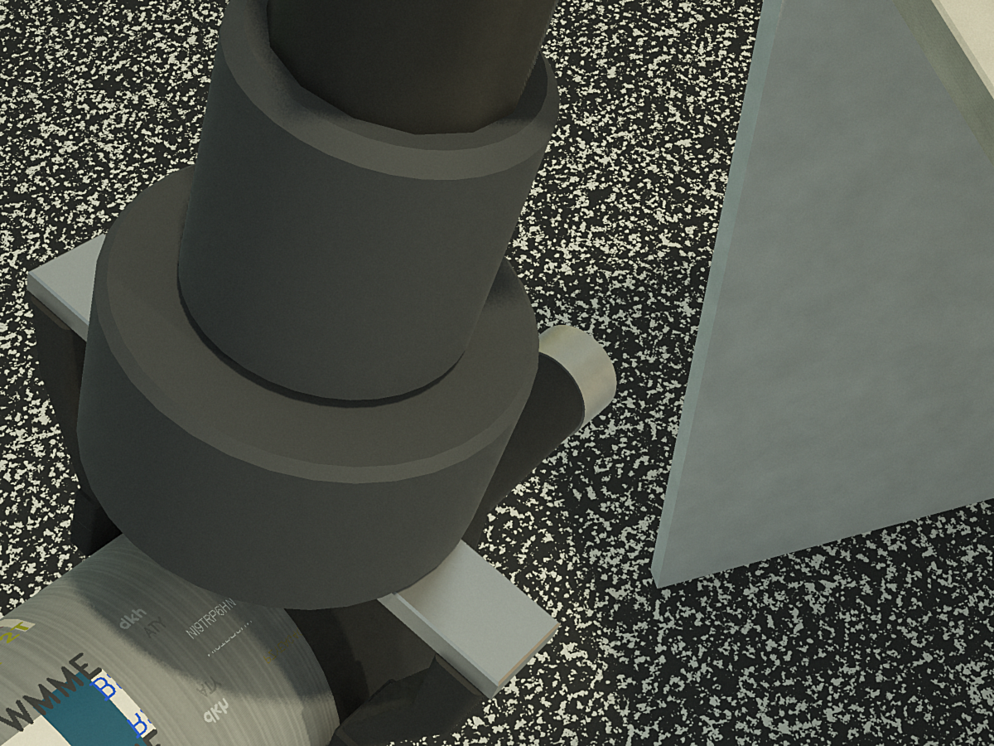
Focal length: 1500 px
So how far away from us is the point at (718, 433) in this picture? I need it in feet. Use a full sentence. The point at (718, 433) sits 4.0 ft from the camera.
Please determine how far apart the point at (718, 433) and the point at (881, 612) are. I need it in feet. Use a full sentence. A string stretched from the point at (718, 433) to the point at (881, 612) would measure 1.1 ft.
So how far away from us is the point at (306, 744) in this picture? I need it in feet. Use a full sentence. Relative to the camera, the point at (306, 744) sits at a depth of 1.1 ft.
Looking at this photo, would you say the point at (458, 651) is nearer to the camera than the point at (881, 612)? Yep
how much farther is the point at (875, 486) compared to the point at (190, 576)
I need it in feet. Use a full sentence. The depth offset of the point at (875, 486) relative to the point at (190, 576) is 3.6 ft.
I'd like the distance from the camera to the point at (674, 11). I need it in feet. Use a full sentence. Along the camera's viewing axis, the point at (674, 11) is 6.1 ft out.
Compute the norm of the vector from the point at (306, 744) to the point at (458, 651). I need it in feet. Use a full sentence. The point at (458, 651) lies at a distance from the point at (306, 744) of about 0.2 ft.
